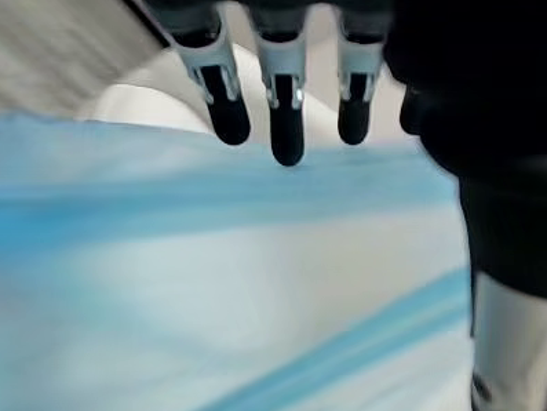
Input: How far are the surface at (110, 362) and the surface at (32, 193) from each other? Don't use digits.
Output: Four inches
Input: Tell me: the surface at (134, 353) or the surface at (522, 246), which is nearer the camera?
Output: The surface at (522, 246)
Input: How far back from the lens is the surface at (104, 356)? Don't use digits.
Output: Seven inches
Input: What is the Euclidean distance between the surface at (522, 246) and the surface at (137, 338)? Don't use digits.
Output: Seven inches
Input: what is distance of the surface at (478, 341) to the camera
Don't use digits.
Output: Three inches
